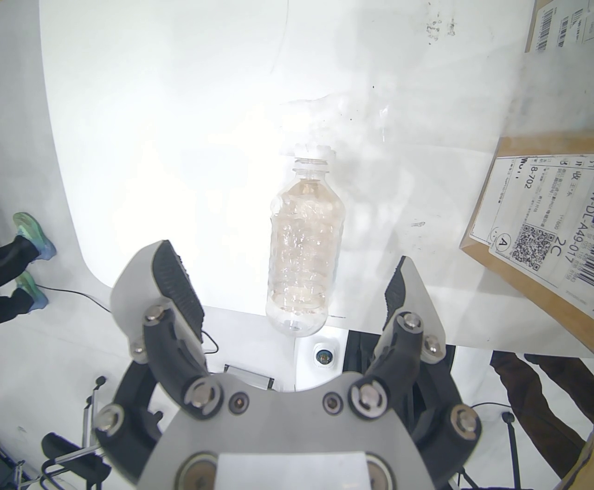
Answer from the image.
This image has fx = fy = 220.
Grasp planning: width of the bottle?
1) 2.4 in 2) 4.6 in 3) 1.3 in 4) 0.7 in
1) 2.4 in
What is the true length of the bottle, not its size in pixels?
1) 3.8 in 2) 6.8 in
2) 6.8 in
